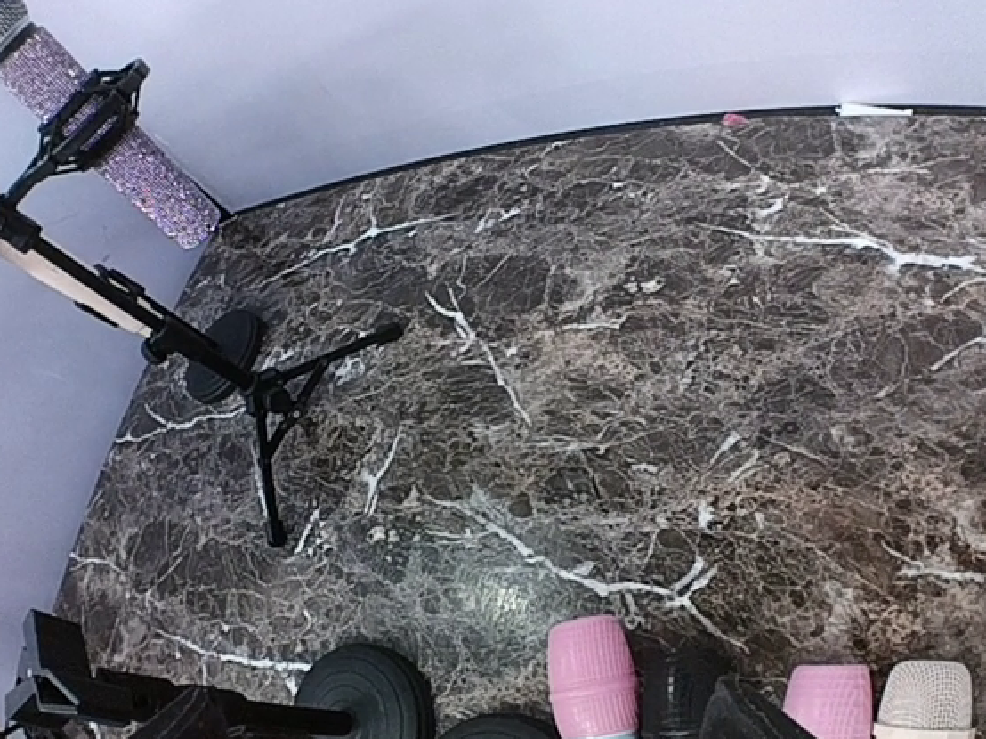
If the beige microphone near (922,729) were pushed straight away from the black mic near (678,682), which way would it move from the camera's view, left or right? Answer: right
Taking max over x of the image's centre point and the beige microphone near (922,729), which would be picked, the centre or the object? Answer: the object
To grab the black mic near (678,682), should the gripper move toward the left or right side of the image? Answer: right
